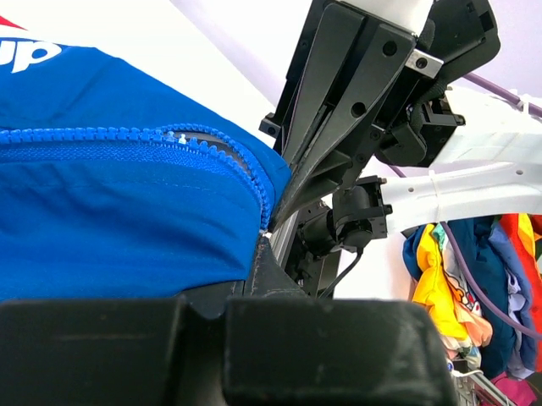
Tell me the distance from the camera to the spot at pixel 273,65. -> approximately 25.9 inches
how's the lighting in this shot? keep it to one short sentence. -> the scene is brightly lit, with the white areas looking washed out.
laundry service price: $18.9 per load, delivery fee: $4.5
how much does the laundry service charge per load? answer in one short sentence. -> it charges $18.9 per load.
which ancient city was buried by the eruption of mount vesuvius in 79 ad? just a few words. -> pompeii
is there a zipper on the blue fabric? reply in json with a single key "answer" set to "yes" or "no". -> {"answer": "yes"}
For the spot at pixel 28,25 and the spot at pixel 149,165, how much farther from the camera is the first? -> approximately 11.1 inches
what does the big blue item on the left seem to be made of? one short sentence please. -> it seems to be made of fabric.
